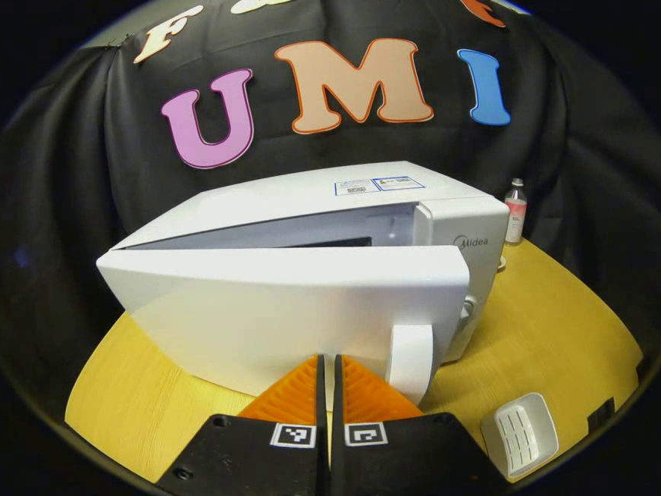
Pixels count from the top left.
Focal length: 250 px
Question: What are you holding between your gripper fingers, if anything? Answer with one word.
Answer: nothing

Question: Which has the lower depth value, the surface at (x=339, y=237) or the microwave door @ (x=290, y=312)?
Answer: microwave door @ (x=290, y=312)

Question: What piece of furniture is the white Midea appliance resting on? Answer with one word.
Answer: table

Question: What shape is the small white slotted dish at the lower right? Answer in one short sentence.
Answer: It is roughly rectangular with rounded corners.

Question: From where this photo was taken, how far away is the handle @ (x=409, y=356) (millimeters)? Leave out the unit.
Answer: 105

